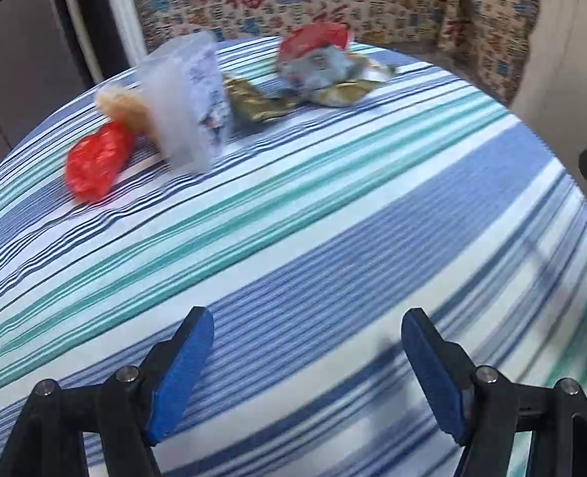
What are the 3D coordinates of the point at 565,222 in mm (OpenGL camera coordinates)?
(197, 8, -160)

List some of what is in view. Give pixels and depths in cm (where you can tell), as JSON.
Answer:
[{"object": "red wrapper", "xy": [99, 162], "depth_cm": 20.5}, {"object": "striped worktop", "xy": [363, 200], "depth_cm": 18.2}, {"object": "olive foil wrapper", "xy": [256, 101], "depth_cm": 23.4}, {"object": "clear plastic cup", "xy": [185, 103]}, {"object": "crushed red-and-grey can", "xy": [317, 58], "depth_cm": 21.4}]

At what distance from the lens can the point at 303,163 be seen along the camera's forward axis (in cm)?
20.4

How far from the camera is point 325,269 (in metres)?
0.157

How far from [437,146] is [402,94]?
83 millimetres

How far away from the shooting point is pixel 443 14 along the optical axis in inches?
29.50

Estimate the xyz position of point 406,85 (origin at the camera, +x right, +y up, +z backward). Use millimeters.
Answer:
(113, 153, -271)

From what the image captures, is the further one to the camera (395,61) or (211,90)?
(395,61)

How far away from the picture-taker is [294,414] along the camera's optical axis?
11.6 centimetres

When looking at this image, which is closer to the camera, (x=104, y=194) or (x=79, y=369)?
(x=79, y=369)

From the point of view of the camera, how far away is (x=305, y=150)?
213 millimetres

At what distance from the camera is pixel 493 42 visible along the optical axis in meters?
0.629

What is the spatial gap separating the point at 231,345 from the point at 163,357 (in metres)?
0.056

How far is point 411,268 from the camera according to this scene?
0.153 meters

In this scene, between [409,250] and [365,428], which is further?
[409,250]

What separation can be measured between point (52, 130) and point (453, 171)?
1.484 ft

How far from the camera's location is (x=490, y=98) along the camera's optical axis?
259mm

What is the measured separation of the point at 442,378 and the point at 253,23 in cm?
95.0
